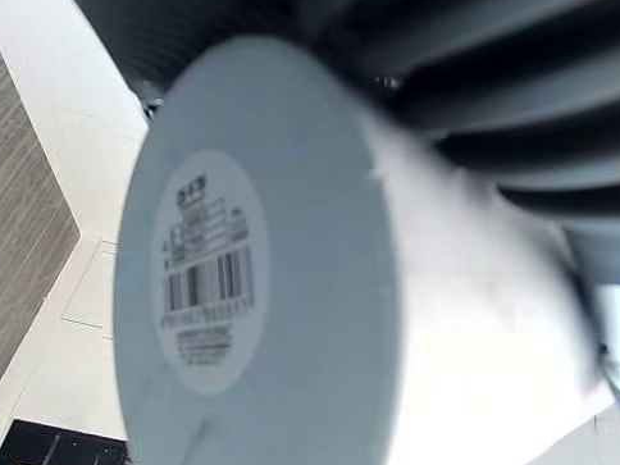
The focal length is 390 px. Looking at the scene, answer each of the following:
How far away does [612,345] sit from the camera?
7.0cm

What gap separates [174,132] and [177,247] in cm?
2.3

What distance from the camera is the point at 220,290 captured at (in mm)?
67

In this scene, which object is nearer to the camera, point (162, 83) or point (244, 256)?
point (244, 256)

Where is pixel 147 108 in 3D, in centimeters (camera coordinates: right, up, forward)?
(-4.1, 3.1, 9.9)

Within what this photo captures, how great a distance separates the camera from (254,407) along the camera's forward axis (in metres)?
0.06

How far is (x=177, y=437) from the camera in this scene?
0.07 metres

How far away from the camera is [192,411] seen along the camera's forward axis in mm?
71

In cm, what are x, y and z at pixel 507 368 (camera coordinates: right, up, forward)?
(3.1, -2.1, 5.9)

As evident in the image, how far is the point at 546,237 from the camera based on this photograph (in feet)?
0.21

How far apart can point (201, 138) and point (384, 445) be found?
58 millimetres

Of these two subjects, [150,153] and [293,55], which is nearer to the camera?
[293,55]

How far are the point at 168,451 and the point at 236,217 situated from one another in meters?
0.05

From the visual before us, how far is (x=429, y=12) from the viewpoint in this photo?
4.9cm

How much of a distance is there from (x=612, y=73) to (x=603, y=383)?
0.203 ft

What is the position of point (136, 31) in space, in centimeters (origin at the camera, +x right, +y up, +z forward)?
(-3.3, 3.8, 7.5)

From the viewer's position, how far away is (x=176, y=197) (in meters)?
0.08

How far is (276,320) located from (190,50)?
0.176 ft

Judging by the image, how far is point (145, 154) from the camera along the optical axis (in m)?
0.09
